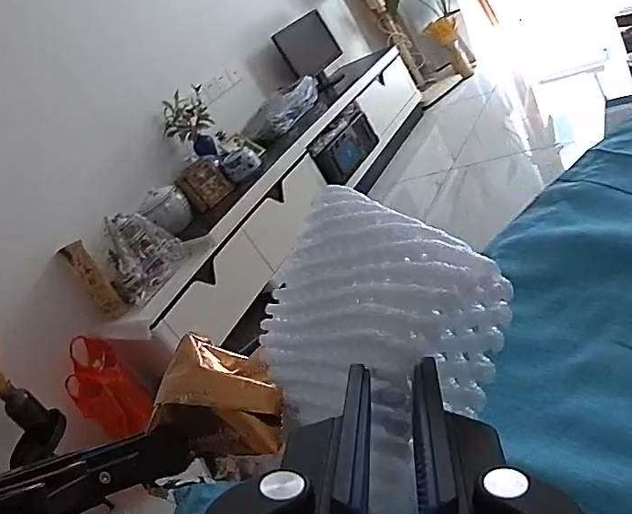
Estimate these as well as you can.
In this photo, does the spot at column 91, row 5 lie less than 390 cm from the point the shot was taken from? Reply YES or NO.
YES
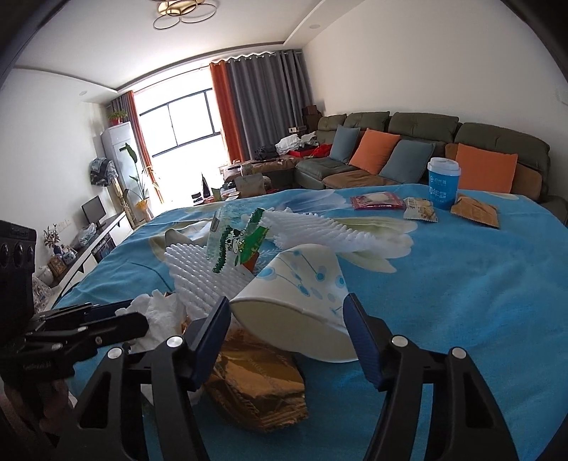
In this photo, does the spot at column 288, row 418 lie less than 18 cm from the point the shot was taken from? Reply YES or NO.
YES
